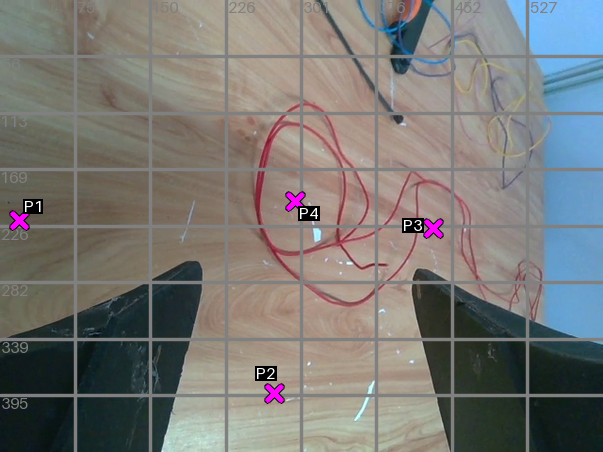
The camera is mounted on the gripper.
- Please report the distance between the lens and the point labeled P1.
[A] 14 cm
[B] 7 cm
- [A]
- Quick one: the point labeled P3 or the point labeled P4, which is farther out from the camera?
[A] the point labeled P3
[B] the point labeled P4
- [A]
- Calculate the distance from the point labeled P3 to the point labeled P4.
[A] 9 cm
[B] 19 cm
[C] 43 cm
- [B]
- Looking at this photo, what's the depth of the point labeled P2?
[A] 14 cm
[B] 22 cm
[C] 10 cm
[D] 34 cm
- [B]
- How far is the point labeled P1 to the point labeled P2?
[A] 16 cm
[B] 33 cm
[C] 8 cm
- [A]
